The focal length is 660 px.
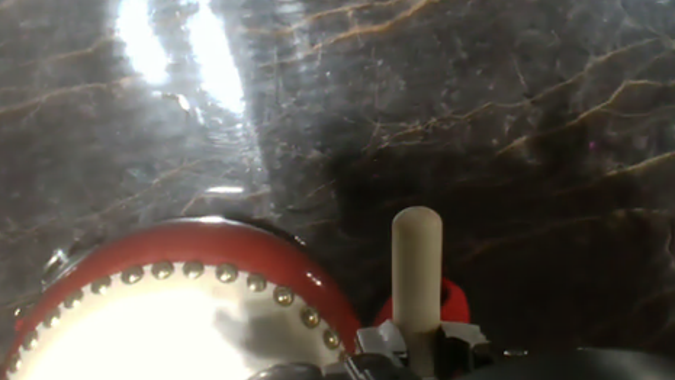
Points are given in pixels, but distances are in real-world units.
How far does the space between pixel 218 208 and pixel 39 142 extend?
0.11 m

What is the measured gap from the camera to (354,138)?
0.38m

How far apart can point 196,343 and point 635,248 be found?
0.902 ft

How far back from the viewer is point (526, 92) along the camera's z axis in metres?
0.39

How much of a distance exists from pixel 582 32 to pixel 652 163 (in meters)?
0.09

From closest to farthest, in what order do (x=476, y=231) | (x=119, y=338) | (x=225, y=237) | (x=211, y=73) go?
(x=119, y=338) < (x=225, y=237) < (x=211, y=73) < (x=476, y=231)

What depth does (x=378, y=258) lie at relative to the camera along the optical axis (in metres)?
0.39

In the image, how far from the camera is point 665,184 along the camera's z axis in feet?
1.32

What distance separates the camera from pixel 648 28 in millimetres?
391

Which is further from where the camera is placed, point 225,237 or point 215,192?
point 215,192

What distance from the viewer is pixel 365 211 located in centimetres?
38.7

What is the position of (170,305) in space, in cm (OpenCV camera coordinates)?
(-6.9, 4.8, 27.0)

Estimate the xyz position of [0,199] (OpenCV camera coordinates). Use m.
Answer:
(-0.190, 0.005, 0.364)

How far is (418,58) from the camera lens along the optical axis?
0.38 metres

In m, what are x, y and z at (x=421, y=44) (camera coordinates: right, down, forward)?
(0.048, -0.083, 0.378)

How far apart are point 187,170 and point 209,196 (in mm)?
19

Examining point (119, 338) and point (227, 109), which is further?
point (227, 109)

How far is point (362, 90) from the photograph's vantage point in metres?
0.38

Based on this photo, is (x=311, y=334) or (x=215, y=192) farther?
(x=215, y=192)

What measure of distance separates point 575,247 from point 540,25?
0.435ft

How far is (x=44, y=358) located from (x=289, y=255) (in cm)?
11.7

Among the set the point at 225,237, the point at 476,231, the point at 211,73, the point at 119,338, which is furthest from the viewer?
the point at 476,231

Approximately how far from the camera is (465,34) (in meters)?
0.38
